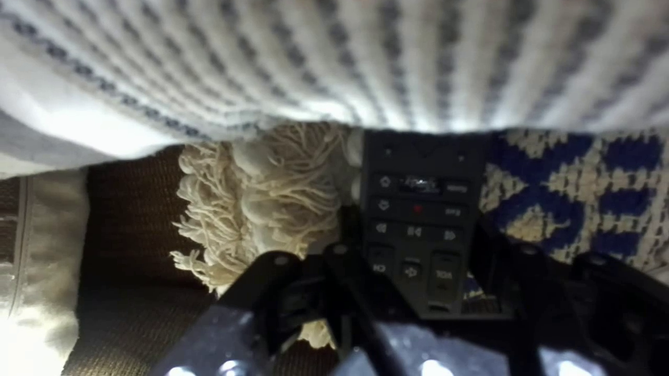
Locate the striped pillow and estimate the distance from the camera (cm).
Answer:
[418,62], 5.2 cm

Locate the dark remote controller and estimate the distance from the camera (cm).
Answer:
(418,209), 13.8 cm

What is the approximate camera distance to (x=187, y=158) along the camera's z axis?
191mm

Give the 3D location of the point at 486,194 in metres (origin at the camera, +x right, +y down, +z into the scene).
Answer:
(0.064, 0.002, 0.163)

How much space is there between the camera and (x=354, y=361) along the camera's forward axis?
0.083 meters

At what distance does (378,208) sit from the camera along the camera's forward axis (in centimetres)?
14.0

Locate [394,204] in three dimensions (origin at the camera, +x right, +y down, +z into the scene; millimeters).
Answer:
(21, 6, 139)

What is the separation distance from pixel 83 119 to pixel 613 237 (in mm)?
195

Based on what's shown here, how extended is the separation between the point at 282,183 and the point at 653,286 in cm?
12.7

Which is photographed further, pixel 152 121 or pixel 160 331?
pixel 160 331

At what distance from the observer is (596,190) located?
15.6 cm

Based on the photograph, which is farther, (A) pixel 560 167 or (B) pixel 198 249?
(B) pixel 198 249

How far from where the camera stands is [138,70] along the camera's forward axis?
0.233ft

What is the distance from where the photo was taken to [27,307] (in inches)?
7.41

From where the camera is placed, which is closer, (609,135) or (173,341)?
(609,135)

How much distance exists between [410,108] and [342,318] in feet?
0.214

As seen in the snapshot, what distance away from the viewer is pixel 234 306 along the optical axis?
0.315ft

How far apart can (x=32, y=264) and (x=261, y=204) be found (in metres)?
0.127

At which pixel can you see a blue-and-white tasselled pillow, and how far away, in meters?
(574, 194), 0.158 meters

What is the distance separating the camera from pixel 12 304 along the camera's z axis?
0.598ft
